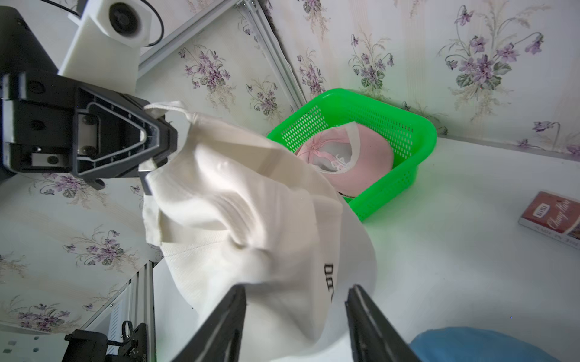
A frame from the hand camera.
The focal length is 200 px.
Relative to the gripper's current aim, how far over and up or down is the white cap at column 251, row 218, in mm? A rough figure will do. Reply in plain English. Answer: Needs 20 mm left and 30 mm up to point at the white cap at column 251, row 218.
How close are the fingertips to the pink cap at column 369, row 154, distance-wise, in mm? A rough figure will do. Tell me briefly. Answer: About 395 mm from the pink cap at column 369, row 154.
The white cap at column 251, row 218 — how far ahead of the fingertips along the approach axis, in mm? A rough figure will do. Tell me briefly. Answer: Still 15 mm.
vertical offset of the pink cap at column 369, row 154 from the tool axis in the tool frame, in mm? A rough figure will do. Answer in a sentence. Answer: In the tool frame, the vertical correction needed to align with the pink cap at column 369, row 154 is 61 mm down.
